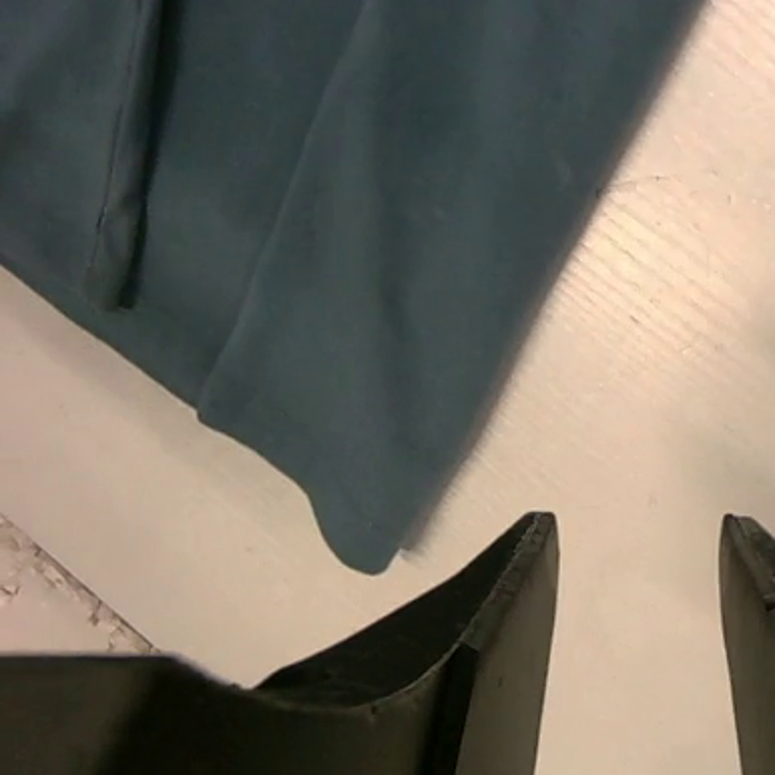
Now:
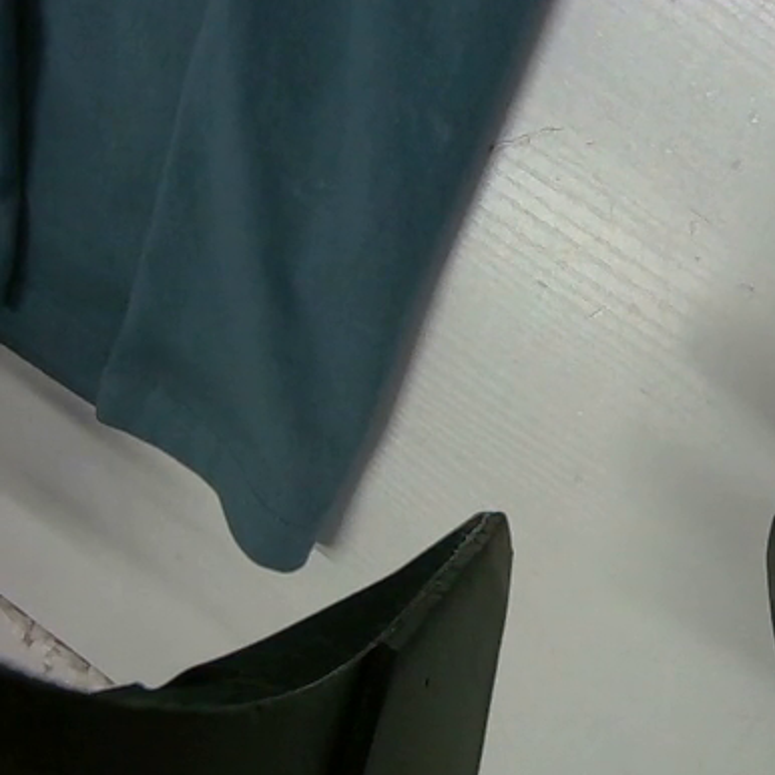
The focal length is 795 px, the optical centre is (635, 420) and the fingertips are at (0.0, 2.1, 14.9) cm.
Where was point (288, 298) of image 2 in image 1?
[397, 318]
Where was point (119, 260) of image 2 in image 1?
[233, 273]
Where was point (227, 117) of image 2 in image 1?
[356, 148]
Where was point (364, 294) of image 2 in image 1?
[470, 319]
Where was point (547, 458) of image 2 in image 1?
[620, 479]
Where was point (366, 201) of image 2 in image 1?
[480, 234]
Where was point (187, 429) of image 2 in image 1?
[284, 435]
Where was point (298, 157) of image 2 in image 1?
[420, 189]
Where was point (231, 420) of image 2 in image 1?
[329, 429]
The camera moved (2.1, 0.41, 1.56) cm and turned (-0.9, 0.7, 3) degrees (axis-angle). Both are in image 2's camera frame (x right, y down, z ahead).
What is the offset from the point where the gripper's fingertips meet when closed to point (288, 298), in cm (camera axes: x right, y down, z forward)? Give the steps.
In image 1: (397, 318)
Lens distortion: small
With the camera's turn undone = (397, 318) rotated by (0.9, -0.7, -3) degrees = (381, 318)
Shift in x = 381 - 288 = 93 px
Pixels from centre = 381 - 635 = -254 px
Depth = (focal length * move right - pixels from centre * move ahead) / shift = (795 * 2.1 - (-254) * 1.56) / 93 = (1669.5 - (-396.24)) / 93 = 2065.74 / 93 = 22.2 cm
Right of the camera = (x - centre x) * depth / focal length = (288 - 635) * 22.2 / 795 = -9.7 cm
Down from the camera = (y - centre y) * depth / focal length = (298 - 420) * 22.2 / 795 = -3.4 cm
From the fingertips = (right, down, depth) - fingertips = (-9.7, -3.4, 22.2) - (0.0, 2.1, 14.9) = (-9.7, -5.5, 7.3) cm
Between the fingers? no
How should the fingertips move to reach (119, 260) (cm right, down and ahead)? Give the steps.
In image 1: (233, 273)
Lens distortion: small
With the camera's turn undone = (233, 273) rotated by (0.9, -0.7, -3) degrees = (212, 281)
Shift in x = 212 - 119 = 93 px
Pixels from centre = 212 - 635 = -423 px
Depth = (focal length * move right - pixels from centre * move ahead) / shift = (795 * 2.1 - (-423) * 1.56) / 93 = (1669.5 - (-659.88)) / 93 = 2329.38 / 93 = 25.0 cm
Right of the camera ~ -16.4 cm
Down from the camera ~ -5.1 cm
From the fingertips = (right, down, depth) - fingertips = (-16.4, -5.1, 25.0) - (0.0, 2.1, 14.9) = (-16.4, -7.2, 10.1) cm
Between the fingers? no
